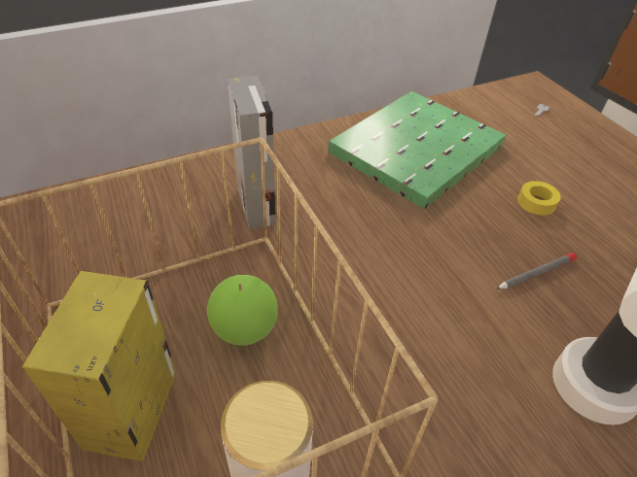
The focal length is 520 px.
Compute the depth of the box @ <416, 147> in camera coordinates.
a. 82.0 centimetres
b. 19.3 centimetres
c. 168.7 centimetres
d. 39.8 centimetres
a. 82.0 centimetres
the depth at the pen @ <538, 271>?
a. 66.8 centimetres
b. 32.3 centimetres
a. 66.8 centimetres
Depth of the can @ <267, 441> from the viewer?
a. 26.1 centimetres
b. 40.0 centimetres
b. 40.0 centimetres
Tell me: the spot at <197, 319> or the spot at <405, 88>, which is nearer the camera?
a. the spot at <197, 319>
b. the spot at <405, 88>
a. the spot at <197, 319>
